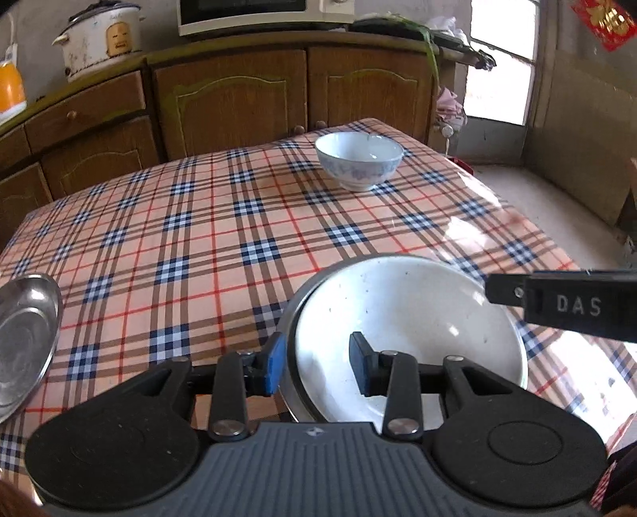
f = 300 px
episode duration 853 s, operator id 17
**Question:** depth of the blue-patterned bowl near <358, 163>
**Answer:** Roughly 35.0 centimetres from the viewpoint.

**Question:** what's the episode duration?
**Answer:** The episode duration is 853 s.

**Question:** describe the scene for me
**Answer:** A black gripper is over a table with a plaid tablecloth, with a small patterned bowl and larger metal and white bowls on it. Behind the table are brown wooden cabinets with a white appliance and an enamel-looking pot on top. Bright light comes in from the right.

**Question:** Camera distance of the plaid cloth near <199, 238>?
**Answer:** About 33.0 centimetres from the camera.

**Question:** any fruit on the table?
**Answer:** No, none visible.

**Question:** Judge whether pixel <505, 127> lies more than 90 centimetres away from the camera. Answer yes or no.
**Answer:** yes

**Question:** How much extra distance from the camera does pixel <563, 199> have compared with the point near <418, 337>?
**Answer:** Around 119.4 centimetres deeper.

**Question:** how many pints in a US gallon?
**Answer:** 8 pints

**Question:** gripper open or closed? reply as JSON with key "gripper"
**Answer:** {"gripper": "open"}

